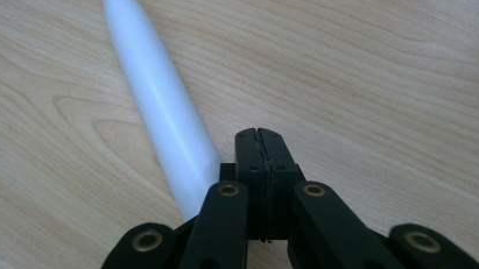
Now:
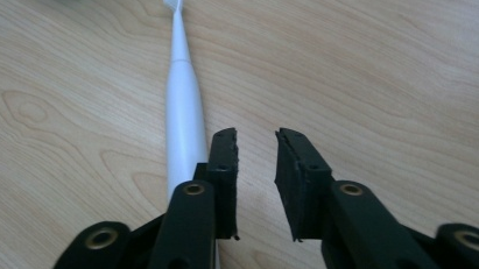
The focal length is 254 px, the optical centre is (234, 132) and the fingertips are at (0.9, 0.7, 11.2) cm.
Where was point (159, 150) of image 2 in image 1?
[124, 92]
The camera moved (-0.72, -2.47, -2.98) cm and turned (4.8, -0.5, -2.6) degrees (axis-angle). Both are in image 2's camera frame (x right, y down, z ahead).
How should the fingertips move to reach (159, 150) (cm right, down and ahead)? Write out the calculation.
In image 1: (124, 92)
Lens distortion: small
Without the rotation = (124, 92) rotated by (-4.8, 0.5, 2.6) degrees = (129, 109)
Shift in y = 109 - 150 = -41 px
Pixels from centre = 109 - 132 = -23 px
Depth = (focal length * move down - pixels from centre * move ahead) / shift = (254 * (-2.47) - (-23) * (-2.98)) / (-41) = (-627.38 - 68.54) / (-41) = -695.92 / (-41) = 17.0 cm
Right of the camera = (x - centre x) * depth / focal length = (159 - 234) * 17.0 / 254 = -5.0 cm
Down from the camera = (y - centre y) * depth / focal length = (150 - 132) * 17.0 / 254 = 1.2 cm
Offset = (right, down, depth) - fingertips = (-5.0, 1.2, 17.0) - (0.9, 0.7, 11.2) = (-5.9, 0.5, 5.8) cm
Is that point where the fingertips would close? no
